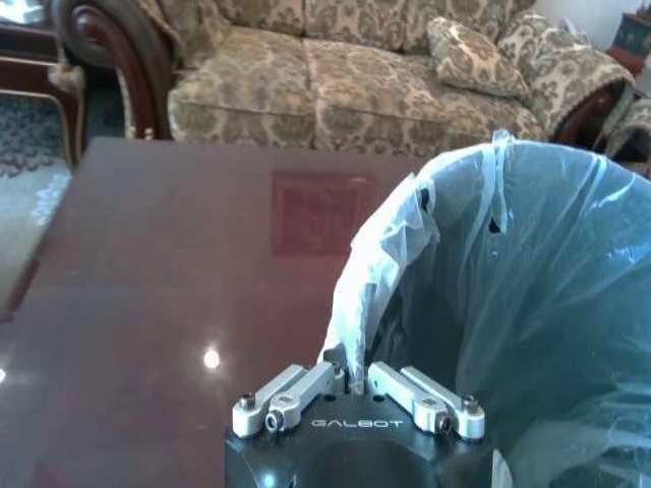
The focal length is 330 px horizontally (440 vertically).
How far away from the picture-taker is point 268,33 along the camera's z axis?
1.578 metres

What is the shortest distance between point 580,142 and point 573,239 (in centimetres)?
172.5

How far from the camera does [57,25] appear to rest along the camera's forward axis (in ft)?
3.380

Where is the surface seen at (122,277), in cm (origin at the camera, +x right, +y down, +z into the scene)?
(-36.0, 4.1, 57.1)

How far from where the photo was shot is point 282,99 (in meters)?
1.236

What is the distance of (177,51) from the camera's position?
1.186 m

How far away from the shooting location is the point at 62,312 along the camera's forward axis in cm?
51.4

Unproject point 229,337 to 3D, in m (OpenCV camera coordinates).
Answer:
(-0.162, 0.111, 0.533)

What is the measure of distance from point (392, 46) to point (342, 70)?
0.489 m

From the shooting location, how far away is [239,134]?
1230mm

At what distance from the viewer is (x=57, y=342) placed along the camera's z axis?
0.484 metres

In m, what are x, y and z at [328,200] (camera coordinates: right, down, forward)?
(-0.004, -0.081, 0.797)

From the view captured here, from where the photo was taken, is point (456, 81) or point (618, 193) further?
point (456, 81)

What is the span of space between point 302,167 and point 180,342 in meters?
0.474

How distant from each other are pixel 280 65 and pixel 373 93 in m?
0.394

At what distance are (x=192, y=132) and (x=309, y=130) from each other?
1.414 feet

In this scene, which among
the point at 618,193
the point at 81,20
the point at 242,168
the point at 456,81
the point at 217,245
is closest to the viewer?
the point at 618,193

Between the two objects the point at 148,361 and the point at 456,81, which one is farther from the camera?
the point at 456,81

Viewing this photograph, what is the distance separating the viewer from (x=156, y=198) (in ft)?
2.323

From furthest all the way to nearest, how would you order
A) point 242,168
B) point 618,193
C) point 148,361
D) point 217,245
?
point 242,168 > point 217,245 > point 148,361 > point 618,193

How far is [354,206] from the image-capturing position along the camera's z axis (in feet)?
2.625

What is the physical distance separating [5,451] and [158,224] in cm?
34.8
